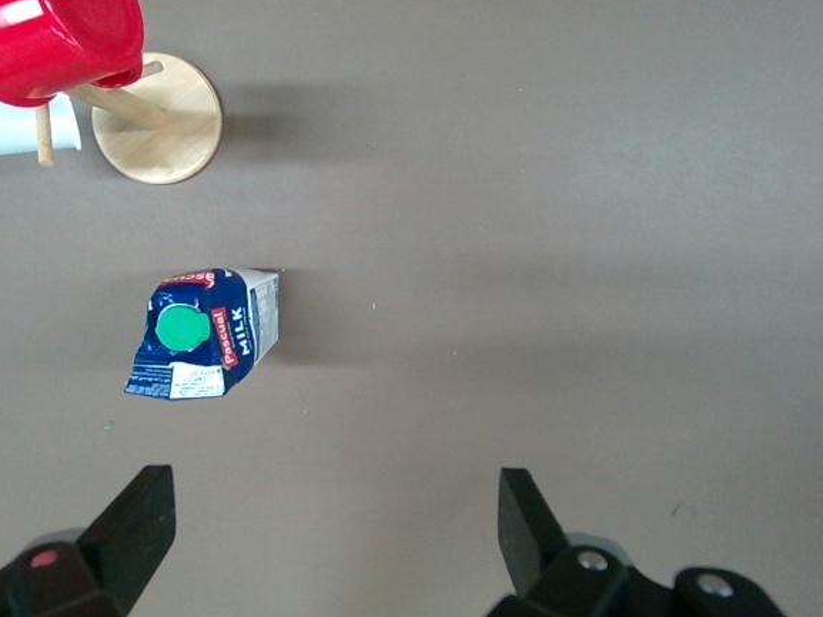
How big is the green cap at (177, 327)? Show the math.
Physical size ≈ 3.6 cm
Edges: (156, 327), (210, 327)
Size in the image = 210 - 156 = 54 px
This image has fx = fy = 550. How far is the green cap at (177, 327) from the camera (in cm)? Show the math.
Depth = focal length · physical size / size in the image = 550 · 3.6 / 54 = 36.7 cm
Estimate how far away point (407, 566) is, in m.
0.62
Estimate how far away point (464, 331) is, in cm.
57.8
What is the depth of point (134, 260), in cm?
56.7
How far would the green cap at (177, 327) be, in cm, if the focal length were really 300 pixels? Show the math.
Depth = focal length · physical size / size in the image = 300 · 3.6 / 54 = 20.0 cm
